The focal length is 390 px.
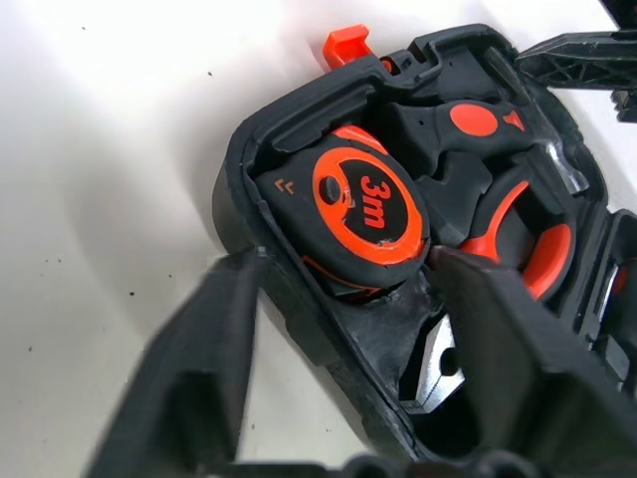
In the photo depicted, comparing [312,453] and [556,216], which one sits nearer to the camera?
[312,453]

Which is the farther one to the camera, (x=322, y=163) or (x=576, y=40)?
(x=576, y=40)

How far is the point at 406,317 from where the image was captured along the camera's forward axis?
0.135 metres

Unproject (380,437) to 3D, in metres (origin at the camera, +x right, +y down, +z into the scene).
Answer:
(0.020, 0.061, 0.120)

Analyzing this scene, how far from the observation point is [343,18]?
200 millimetres

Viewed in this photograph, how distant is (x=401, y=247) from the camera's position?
13.1 cm

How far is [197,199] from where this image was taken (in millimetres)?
126

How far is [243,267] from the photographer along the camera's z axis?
9.8 centimetres

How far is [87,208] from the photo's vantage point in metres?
0.111

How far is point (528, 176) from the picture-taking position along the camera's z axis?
0.643ft

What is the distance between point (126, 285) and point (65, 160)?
0.040 m

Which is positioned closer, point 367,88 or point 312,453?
point 312,453

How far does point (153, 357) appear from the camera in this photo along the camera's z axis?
68 mm

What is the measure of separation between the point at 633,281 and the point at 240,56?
222 millimetres

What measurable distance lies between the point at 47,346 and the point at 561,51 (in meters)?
0.281

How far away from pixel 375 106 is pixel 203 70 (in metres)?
0.070

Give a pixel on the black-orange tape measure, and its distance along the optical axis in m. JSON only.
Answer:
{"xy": [360, 211], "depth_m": 0.128}

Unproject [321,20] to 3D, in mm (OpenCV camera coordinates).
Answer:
(2, -108, 190)
